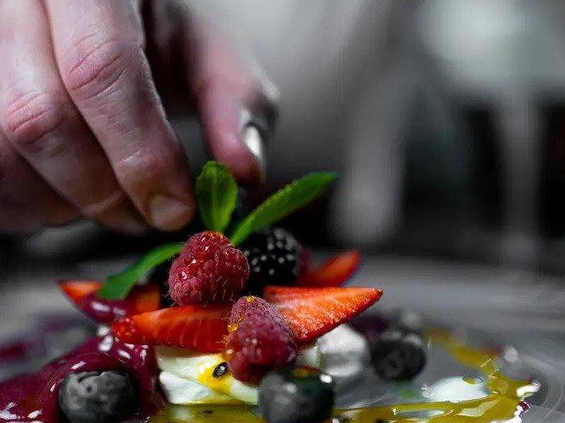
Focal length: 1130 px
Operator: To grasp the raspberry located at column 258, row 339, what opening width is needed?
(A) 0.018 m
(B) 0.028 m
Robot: A
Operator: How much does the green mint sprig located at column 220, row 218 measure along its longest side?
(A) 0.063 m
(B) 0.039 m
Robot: A
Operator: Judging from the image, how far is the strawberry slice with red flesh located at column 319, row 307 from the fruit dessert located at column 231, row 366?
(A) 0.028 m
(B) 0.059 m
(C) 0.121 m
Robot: A
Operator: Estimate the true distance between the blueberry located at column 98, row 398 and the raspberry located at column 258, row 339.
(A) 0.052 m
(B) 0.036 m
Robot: B
